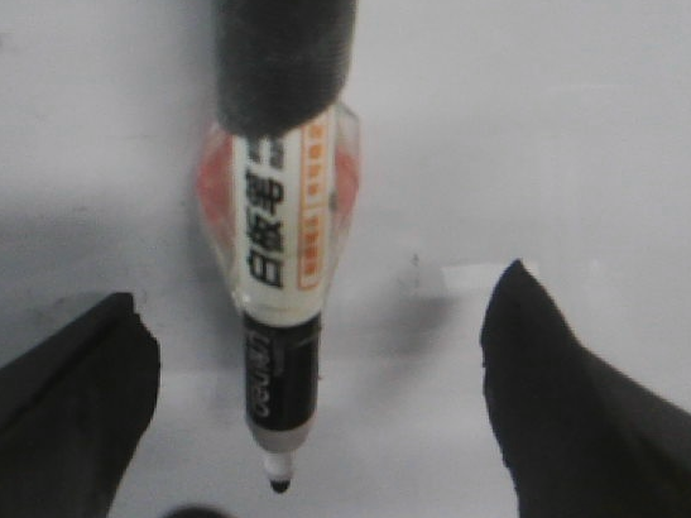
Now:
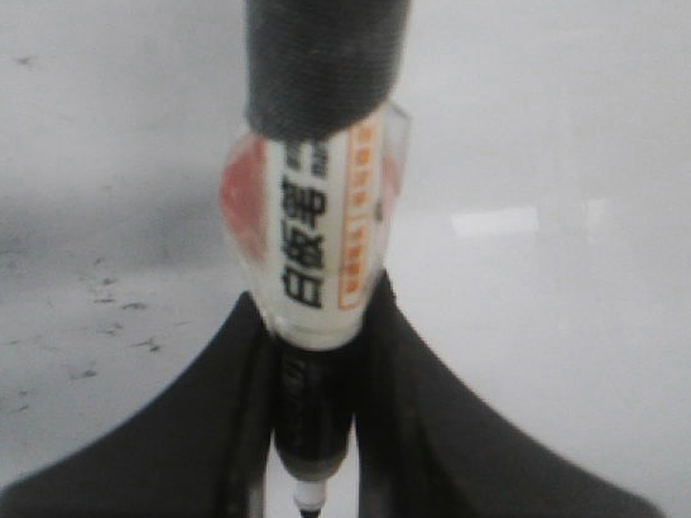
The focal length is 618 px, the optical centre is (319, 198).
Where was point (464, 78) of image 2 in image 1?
[557, 99]
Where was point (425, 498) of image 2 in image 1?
on the gripper
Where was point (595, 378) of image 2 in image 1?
hidden
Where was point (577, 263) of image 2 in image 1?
[653, 333]
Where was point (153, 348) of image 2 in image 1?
hidden
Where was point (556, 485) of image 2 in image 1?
on the gripper
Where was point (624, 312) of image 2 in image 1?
out of view
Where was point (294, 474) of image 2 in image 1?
on the gripper
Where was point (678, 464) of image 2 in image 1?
out of view
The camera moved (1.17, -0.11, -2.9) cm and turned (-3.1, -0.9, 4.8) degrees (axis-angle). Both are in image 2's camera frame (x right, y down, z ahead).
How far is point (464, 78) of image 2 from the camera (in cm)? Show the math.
In image 1: (557, 99)
Lens distortion: small
With the camera's turn undone = (557, 99) rotated by (3.1, 0.9, -4.8) degrees = (560, 43)
Shift in x = 560 - 464 = 96 px
Pixels from centre = 560 - 319 = 241 px
Depth = (focal length × move right - pixels from centre × move ahead) / shift = (618 × 1.17 - 241 × (-2.9)) / 96 = (723.06 - (-698.9)) / 96 = 1421.96 / 96 = 14.8 cm
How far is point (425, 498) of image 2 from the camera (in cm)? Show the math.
In image 1: it moves with the camera, so can't triangulate
Estimated depth ≈ 6.9 cm
